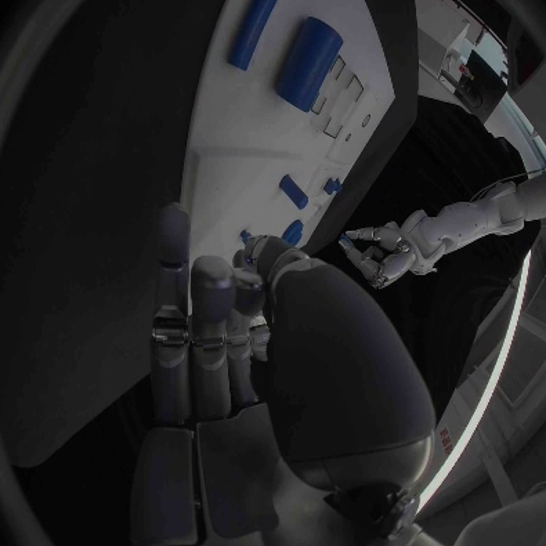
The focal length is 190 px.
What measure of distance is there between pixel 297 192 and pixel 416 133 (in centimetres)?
136.3

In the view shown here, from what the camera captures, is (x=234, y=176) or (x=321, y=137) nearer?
(x=234, y=176)

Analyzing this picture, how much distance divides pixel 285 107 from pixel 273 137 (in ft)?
0.090

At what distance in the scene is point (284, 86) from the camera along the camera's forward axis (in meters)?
0.118

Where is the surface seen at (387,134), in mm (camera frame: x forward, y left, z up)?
(408, -310, 318)

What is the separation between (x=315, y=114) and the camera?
16.8 cm

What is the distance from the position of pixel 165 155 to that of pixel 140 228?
52 millimetres

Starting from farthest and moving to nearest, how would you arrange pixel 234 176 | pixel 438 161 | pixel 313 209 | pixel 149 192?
pixel 438 161 → pixel 313 209 → pixel 234 176 → pixel 149 192

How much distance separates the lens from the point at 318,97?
155 millimetres

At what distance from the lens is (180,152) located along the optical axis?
11.9 centimetres

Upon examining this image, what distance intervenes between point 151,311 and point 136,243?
0.098 m

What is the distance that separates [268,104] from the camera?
0.453 ft

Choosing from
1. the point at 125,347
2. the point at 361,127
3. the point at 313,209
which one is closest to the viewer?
the point at 125,347

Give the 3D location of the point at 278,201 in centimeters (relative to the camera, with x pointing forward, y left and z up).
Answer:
(23.8, -0.6, 7.5)

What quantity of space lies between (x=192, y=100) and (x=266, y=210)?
14.2cm

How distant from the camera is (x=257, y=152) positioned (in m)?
0.166

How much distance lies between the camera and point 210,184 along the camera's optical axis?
0.459ft

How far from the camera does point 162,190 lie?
12.8cm

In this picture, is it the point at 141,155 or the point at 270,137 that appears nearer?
the point at 141,155

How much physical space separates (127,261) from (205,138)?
0.345 ft

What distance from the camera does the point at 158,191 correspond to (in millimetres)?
125

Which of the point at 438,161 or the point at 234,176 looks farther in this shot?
the point at 438,161

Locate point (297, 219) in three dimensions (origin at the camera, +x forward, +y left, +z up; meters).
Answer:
(0.354, -0.047, 0.084)
